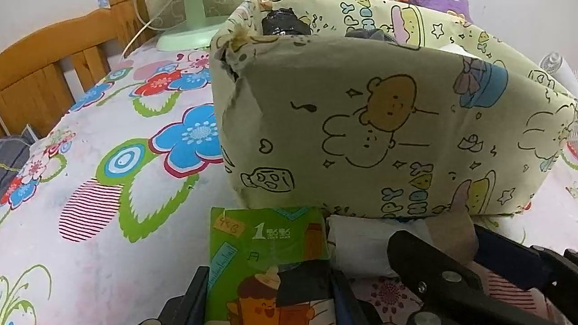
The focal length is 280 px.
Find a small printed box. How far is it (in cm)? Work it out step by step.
Pixel: (269, 305)
Edge pixels: (208, 288), (330, 288)
Size in the image = 330 - 208 = 122 px
Physical size: about 4.7 cm
Distance from the camera = focal length * physical size / size in the image = 280 * 4.7 / 122 = 10.8 cm
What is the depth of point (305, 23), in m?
0.186
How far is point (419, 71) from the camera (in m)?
0.073
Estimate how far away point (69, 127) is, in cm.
25.2
